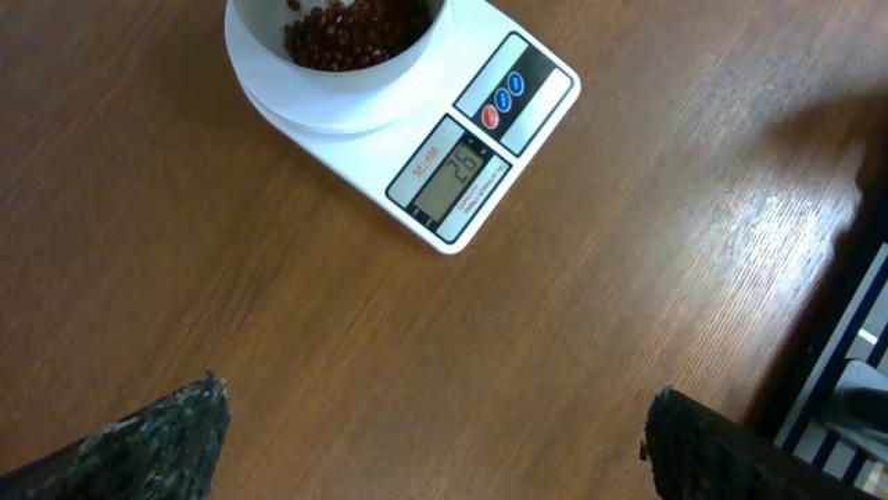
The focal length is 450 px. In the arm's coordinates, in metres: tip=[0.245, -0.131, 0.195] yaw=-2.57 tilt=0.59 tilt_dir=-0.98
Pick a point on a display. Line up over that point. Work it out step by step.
Display: at (458, 171)
Where the gripper would land: (448, 342)
Gap right in the picture ~ 0.006 m
Gap up in the picture ~ 0.110 m
Picture right, in the arm's axes = (cos(yaw), sin(yaw)) = (cos(-2.57), sin(-2.57)) = (-0.841, -0.541)
Picture up, in the arm's axes = (-sin(yaw), cos(yaw)) = (0.541, -0.841)
Move = gap right * picture right + gap up * picture up = 0.006 * (-0.841, -0.541) + 0.110 * (0.541, -0.841) = (0.054, -0.096) m
Goal = tip + move = (0.245, -0.131) + (0.054, -0.096) = (0.299, -0.227) m
Length of the move = sqrt(0.054**2 + (-0.096)**2) = 0.110 m
Lined up already (within 0.02 m)? 0.110 >= 0.02, so no
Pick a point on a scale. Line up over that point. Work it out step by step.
Scale: at (430, 138)
Where the gripper would land: (448, 342)
Gap right in the picture ~ -0.012 m
Gap up in the picture ~ 0.131 m
Picture right, in the arm's axes = (cos(yaw), sin(yaw)) = (cos(-2.57), sin(-2.57)) = (-0.841, -0.541)
Picture up, in the arm's axes = (-sin(yaw), cos(yaw)) = (0.541, -0.841)
Move = gap right * picture right + gap up * picture up = -0.012 * (-0.841, -0.541) + 0.131 * (0.541, -0.841) = (0.081, -0.104) m
Goal = tip + move = (0.245, -0.131) + (0.081, -0.104) = (0.326, -0.235) m
Length of the move = sqrt(0.081**2 + (-0.104)**2) = 0.132 m
Lined up already (within 0.02 m)? 0.132 >= 0.02, so no
